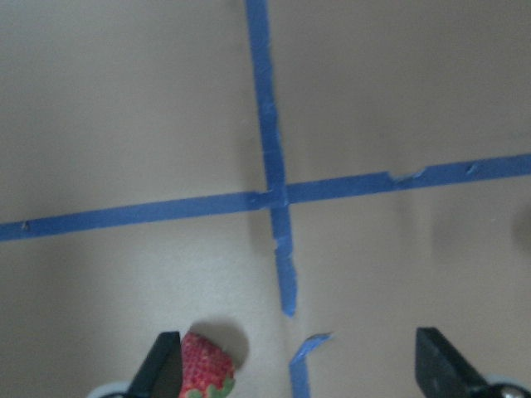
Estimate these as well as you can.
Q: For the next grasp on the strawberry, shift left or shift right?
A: left
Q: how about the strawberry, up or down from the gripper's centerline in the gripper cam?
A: down
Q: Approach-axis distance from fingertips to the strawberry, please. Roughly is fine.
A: about 2 centimetres
